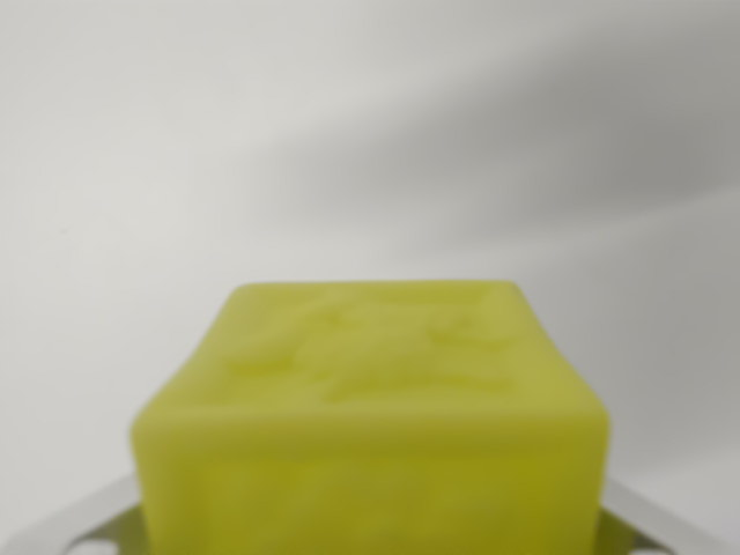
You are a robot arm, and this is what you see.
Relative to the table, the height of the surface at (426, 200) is 0 mm.
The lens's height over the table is 285 mm.
